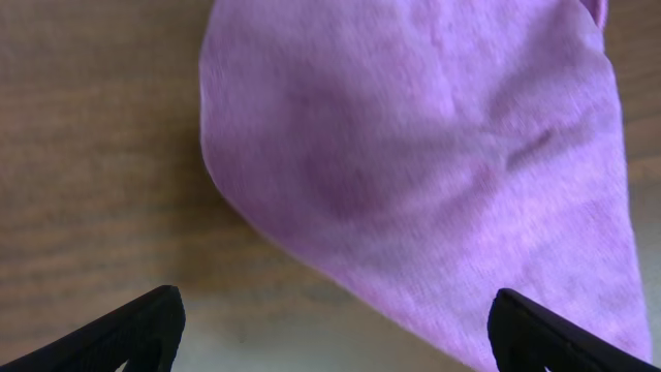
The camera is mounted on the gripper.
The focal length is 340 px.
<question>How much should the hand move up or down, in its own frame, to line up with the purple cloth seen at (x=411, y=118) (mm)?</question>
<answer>24 millimetres up</answer>
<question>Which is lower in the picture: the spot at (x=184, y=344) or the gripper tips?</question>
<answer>the spot at (x=184, y=344)</answer>
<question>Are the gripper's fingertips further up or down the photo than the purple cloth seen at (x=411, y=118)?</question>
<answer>down</answer>
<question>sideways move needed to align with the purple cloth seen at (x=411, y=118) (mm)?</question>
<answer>44 millimetres right</answer>
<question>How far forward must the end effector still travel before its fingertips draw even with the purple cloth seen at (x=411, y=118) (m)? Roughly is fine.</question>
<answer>0.11 metres</answer>
